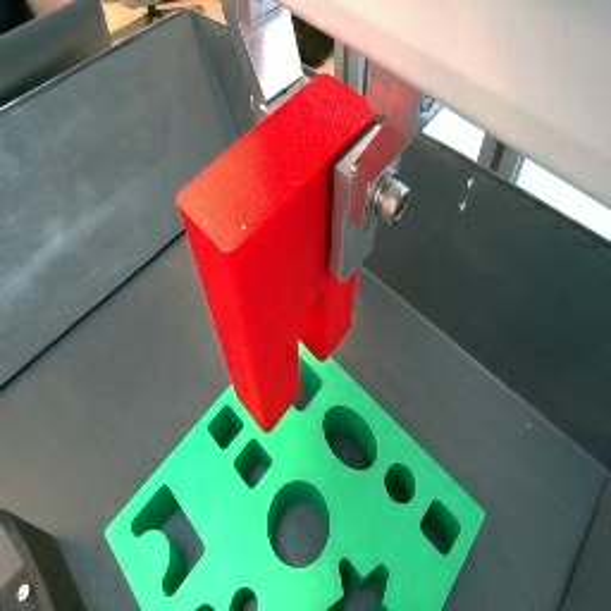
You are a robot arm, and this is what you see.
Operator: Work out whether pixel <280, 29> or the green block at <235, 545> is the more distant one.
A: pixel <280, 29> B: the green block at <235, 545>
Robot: B
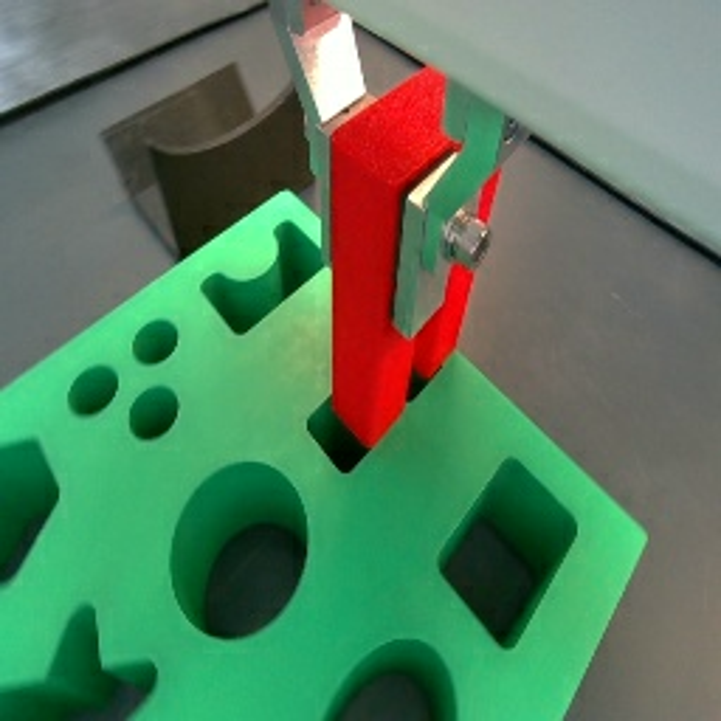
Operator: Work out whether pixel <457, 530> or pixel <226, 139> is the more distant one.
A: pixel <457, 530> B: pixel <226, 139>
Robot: B
